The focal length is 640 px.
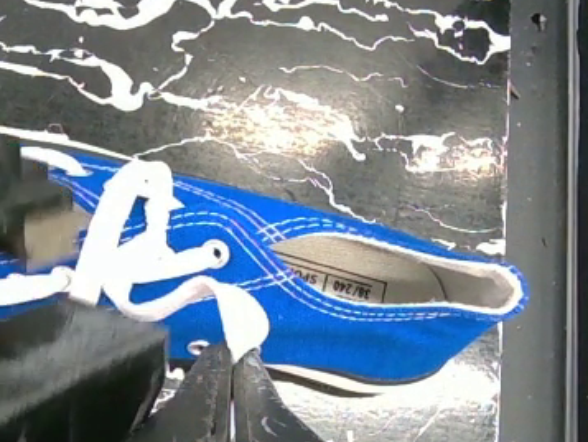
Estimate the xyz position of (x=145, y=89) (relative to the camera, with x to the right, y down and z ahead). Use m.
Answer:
(-0.067, -0.058, 0.289)

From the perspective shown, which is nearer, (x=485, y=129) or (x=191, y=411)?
(x=191, y=411)

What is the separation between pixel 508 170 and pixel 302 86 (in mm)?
106

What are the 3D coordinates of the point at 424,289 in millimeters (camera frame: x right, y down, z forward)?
(52, 28, 261)

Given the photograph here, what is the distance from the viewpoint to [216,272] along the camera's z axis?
0.206 m

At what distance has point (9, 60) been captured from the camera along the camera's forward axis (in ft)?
0.924

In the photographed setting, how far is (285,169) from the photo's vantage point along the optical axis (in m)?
0.290

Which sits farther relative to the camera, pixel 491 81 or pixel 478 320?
pixel 491 81

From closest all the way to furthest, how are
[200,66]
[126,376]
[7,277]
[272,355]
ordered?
[126,376] → [7,277] → [272,355] → [200,66]

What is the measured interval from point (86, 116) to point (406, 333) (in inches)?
6.55

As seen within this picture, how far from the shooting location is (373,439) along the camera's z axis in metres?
0.261

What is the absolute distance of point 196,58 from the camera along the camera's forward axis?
0.299 meters

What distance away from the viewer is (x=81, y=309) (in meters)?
0.097

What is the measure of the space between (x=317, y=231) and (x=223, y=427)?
5.06 inches

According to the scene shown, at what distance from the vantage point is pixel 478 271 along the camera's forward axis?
8.23 inches

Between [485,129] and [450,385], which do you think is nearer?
[450,385]

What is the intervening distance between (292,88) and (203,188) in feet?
0.348

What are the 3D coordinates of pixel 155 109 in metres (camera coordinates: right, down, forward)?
(-0.062, -0.049, 0.287)

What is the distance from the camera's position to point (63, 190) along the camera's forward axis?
92mm

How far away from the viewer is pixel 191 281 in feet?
0.674

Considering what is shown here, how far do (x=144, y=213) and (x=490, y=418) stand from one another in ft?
0.566

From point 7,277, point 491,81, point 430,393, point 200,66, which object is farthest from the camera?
point 491,81
